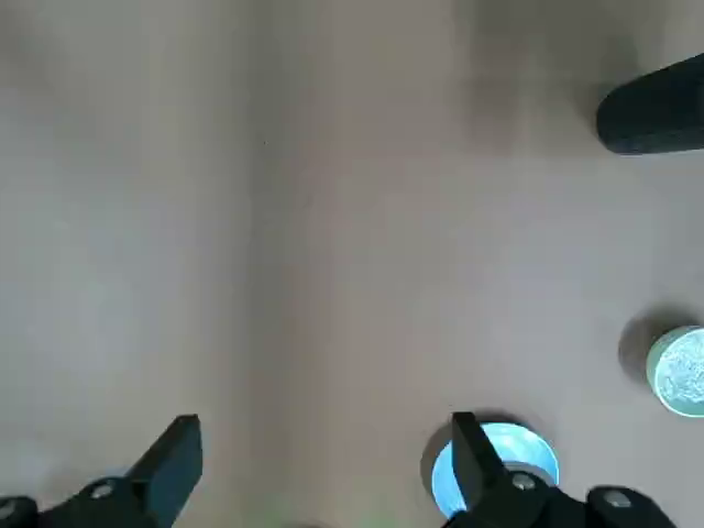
Operator: Are the camera and the spot at pixel (660, 172) less than 27 centimeters apart?
Robot: nope
Operator: Estimate how far from the lens the spot at pixel (69, 128) is. (in centimeters) Tell me briefly.
Robot: Close to 59.7 centimeters.
Operator: So how far away from us is the spot at pixel (436, 63) in this picture in centimeters? Tell me briefly.
Robot: 56.8 centimeters or so.
Operator: does the spot at pixel (656, 145) sit closer to the lens than the spot at pixel (1, 338) does
Robot: yep
